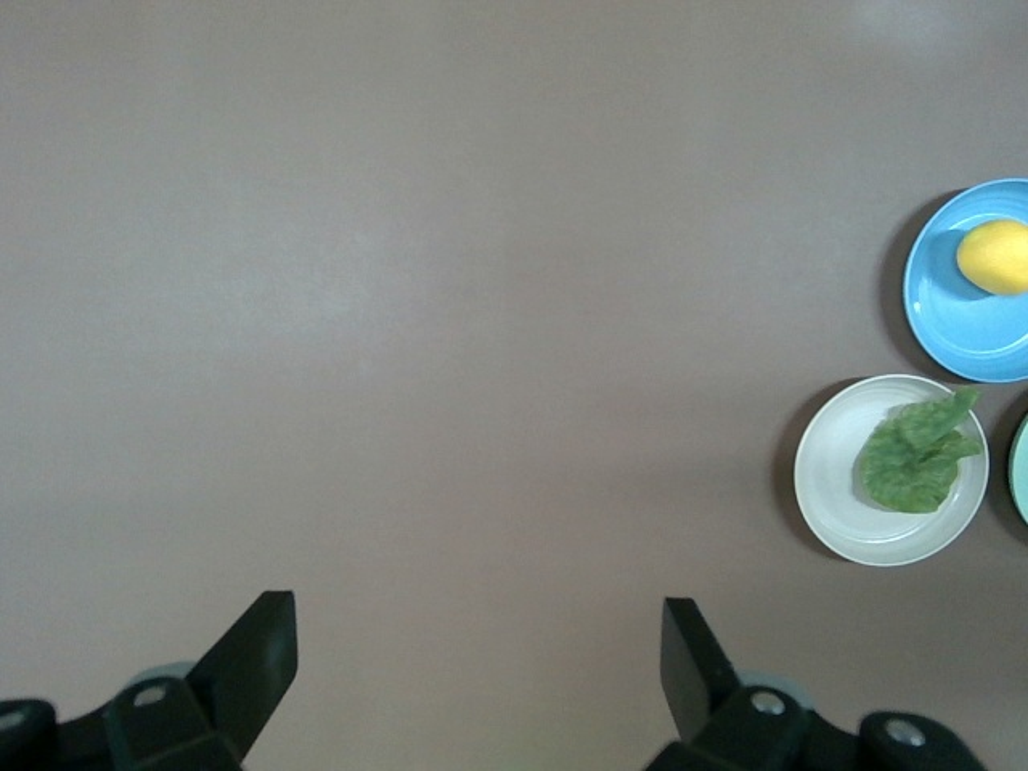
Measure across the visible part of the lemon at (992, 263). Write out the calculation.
True span ≈ 6.7 cm
Endpoints: (992, 220), (992, 293)
Apparent span = 293 − 220 = 73 px
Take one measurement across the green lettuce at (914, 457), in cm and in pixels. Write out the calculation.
True span ≈ 14.1 cm
Endpoints: (880, 503), (968, 388)
Apparent span = √((968 − 880)² + (503 − 388)²) = 145 px
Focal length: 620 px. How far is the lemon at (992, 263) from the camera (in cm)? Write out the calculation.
Distance = focal length × true span ÷ apparent span = 620 × 6.7 ÷ 73 = 56.9 cm
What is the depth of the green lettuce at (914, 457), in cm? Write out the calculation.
Distance = focal length × true span ÷ apparent span = 620 × 14.1 ÷ 145 = 60.3 cm
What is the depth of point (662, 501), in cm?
65.1
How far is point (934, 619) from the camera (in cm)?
66.8
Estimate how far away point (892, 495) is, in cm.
63.7
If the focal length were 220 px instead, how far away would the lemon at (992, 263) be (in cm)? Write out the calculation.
Distance = focal length × true span ÷ apparent span = 220 × 6.7 ÷ 73 = 20.2 cm
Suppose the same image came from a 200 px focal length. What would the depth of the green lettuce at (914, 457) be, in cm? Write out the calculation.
Distance = focal length × true span ÷ apparent span = 200 × 14.1 ÷ 145 = 19.4 cm
